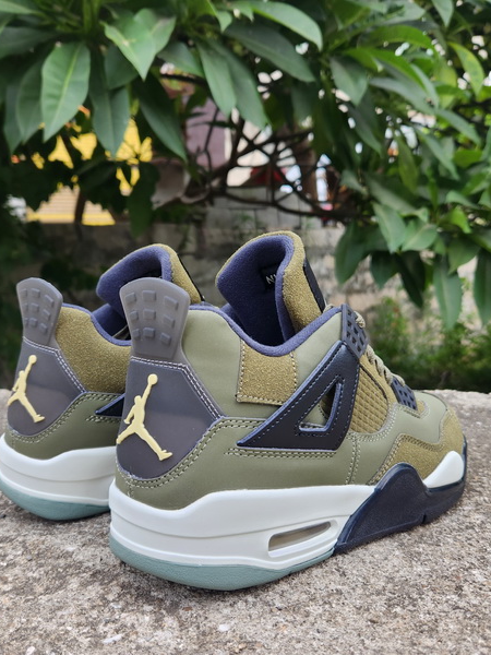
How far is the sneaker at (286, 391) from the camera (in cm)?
38.0
